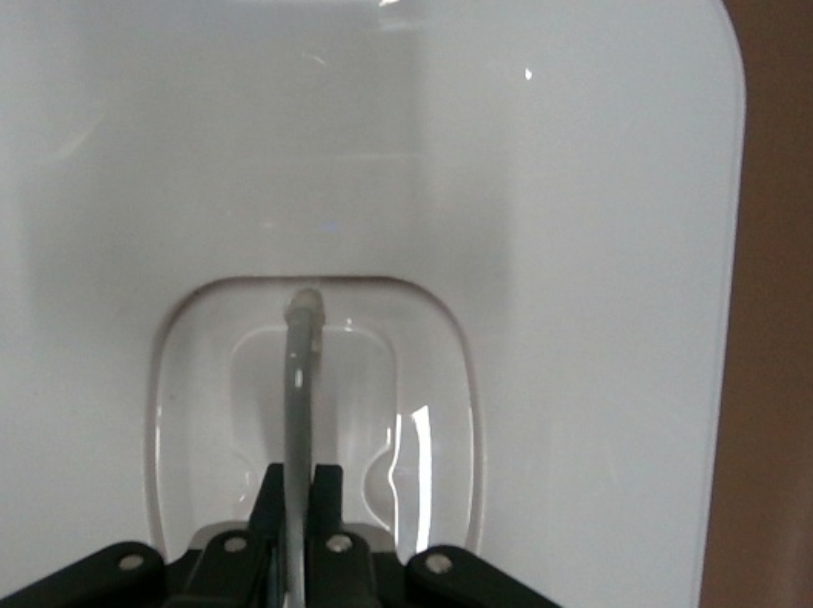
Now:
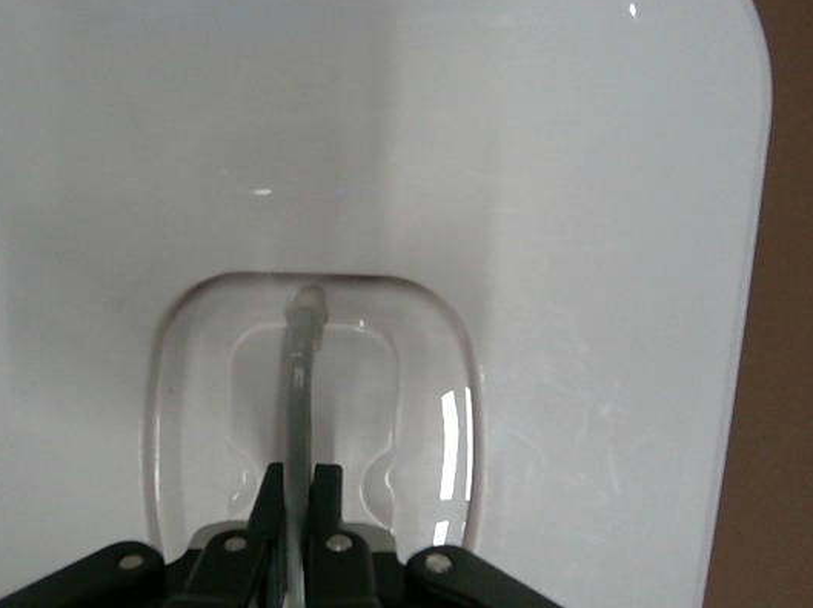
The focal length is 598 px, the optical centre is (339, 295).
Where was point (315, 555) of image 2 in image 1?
on the gripper
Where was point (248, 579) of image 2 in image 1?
on the gripper
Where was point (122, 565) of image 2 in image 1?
on the gripper
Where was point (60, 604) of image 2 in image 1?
on the gripper
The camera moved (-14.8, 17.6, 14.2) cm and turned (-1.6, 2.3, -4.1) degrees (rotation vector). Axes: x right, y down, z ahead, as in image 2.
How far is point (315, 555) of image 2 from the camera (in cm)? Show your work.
Match in image 1: it moves with the camera, so can't triangulate
Estimated depth ≈ 11.5 cm
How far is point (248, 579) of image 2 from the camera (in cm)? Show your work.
Match in image 1: it moves with the camera, so can't triangulate
Estimated depth ≈ 10.6 cm
